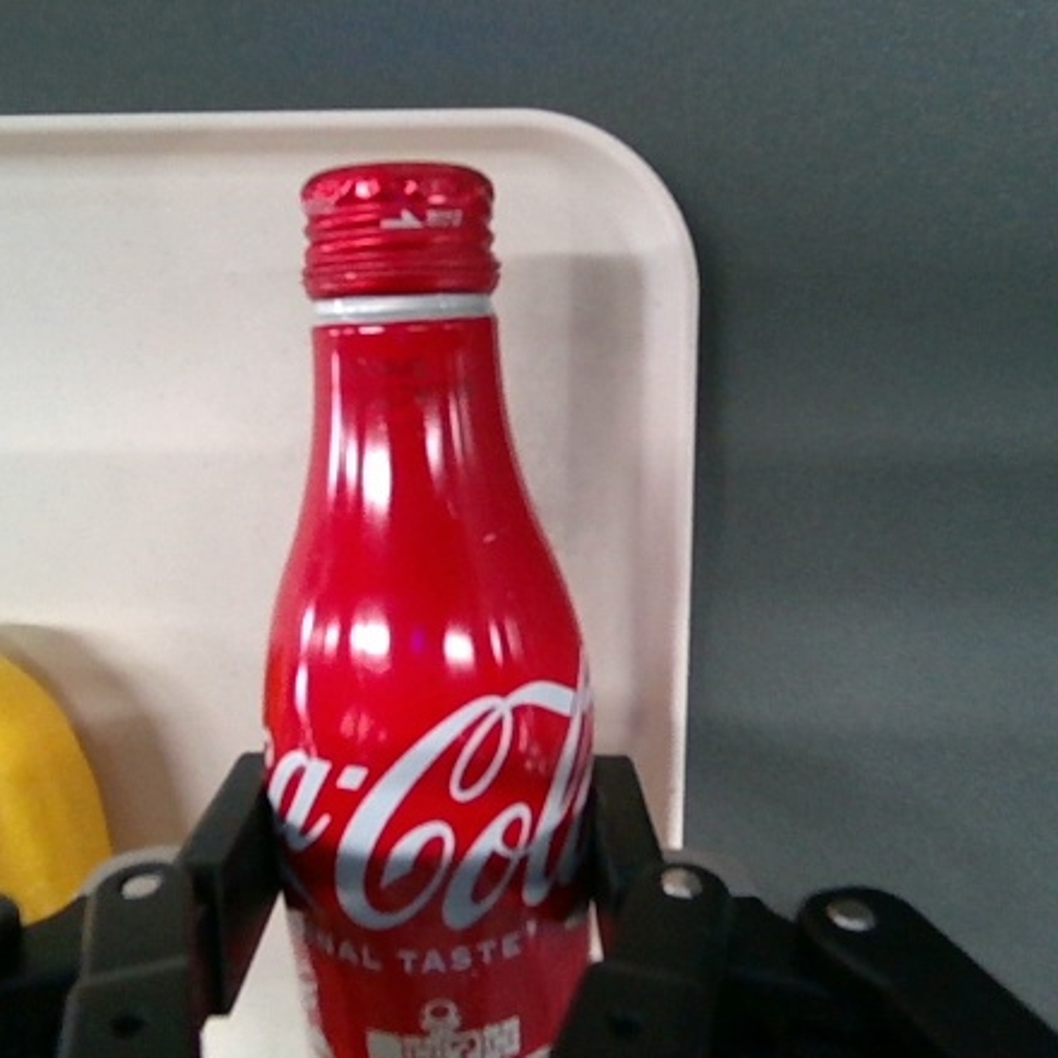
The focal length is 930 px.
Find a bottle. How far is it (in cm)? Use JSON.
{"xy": [426, 686], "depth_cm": 12.1}
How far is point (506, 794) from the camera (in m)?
0.124
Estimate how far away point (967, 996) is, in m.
0.085
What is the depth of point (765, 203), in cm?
18.7
